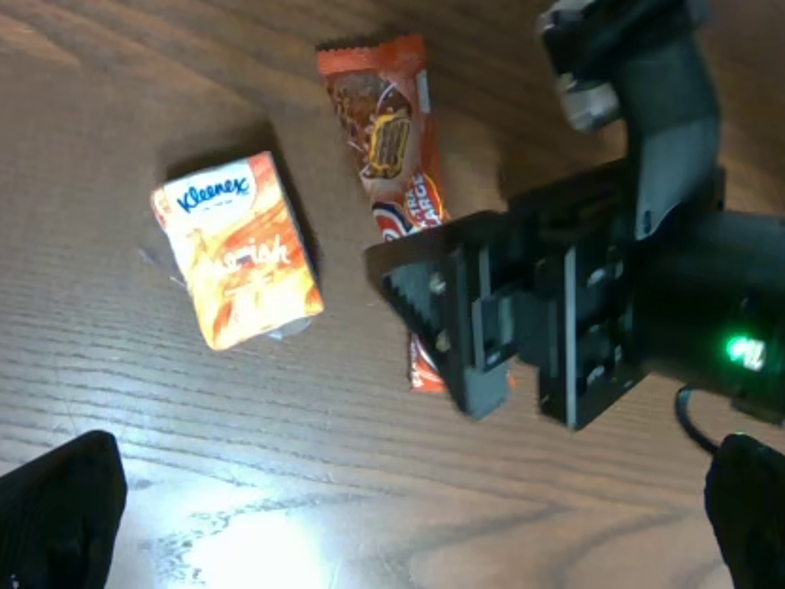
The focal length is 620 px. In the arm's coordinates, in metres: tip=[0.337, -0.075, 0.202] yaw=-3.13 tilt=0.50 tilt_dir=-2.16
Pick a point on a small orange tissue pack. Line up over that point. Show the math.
Small orange tissue pack: pixel (223, 210)
Where the gripper would land: (290, 310)
Error right in the picture ≈ -0.028 m
Error up in the picture ≈ 0.042 m
Picture right, in the arm's axes = (cos(yaw), sin(yaw)) = (cos(-3.13), sin(-3.13)) = (-1.000, -0.012)
Picture up, in the arm's axes = (-sin(yaw), cos(yaw)) = (0.012, -1.000)
Move = error right · picture right + error up · picture up = -0.028 · (-1.000, -0.012) + 0.042 · (0.012, -1.000) = (0.029, -0.042) m
New position = tip + move = (0.337, -0.075) + (0.029, -0.042) = (0.366, -0.117) m
Length of the move = √(0.029² + (-0.042)²) = 0.051 m
Already lined up (within 0.02 m)? 0.051 ≥ 0.02, so no
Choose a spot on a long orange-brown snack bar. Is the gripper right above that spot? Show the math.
Long orange-brown snack bar: pixel (374, 76)
Where the gripper would land: (290, 310)
Error right in the picture ≈ 0.039 m
Error up in the picture ≈ 0.105 m
Picture right, in the arm's axes = (cos(yaw), sin(yaw)) = (cos(-3.13), sin(-3.13)) = (-1.000, -0.012)
Picture up, in the arm's axes = (-sin(yaw), cos(yaw)) = (0.012, -1.000)
Move = error right · picture right + error up · picture up = 0.039 · (-1.000, -0.012) + 0.105 · (0.012, -1.000) = (-0.038, -0.105) m
New position = tip + move = (0.337, -0.075) + (-0.038, -0.105) = (0.299, -0.180) m
Length of the move = √((-0.038)² + (-0.105)²) = 0.112 m
Lined up (within 0.02 m)? 0.112 ≥ 0.02, so no
